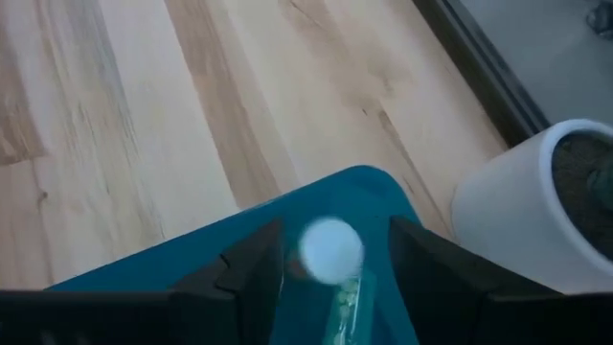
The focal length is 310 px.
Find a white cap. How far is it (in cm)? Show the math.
Pixel: (330, 248)
Edges: (314, 221), (345, 279)
Span in the image = √((345 - 314)² + (279 - 221)²) = 66 px
Actual span ≈ 2.6 cm
Distance = focal length × actual span / span in the image = 310 × 2.6 / 66 = 12.2 cm
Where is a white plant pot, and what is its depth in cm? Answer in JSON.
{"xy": [513, 226], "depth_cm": 17.2}
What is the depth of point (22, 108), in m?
0.19
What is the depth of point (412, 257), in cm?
8.6
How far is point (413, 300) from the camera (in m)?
0.09
